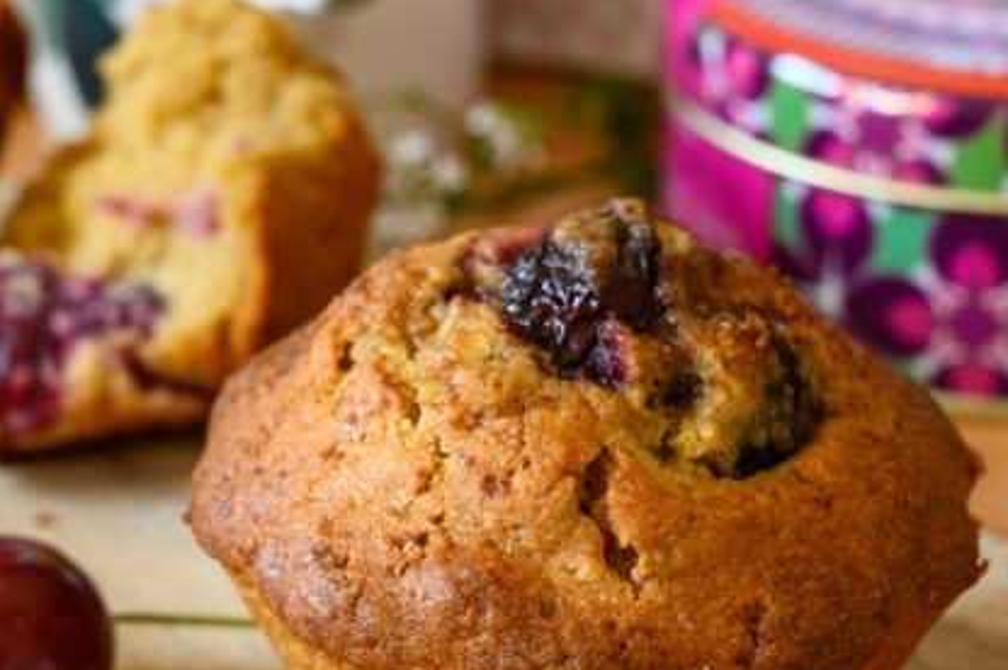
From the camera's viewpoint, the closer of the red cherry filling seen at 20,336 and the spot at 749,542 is the spot at 749,542.
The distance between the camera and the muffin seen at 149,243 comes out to 13 in.
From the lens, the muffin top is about 10 in away.
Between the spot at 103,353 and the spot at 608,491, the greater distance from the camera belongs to the spot at 103,353.
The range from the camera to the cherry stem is 12 in.
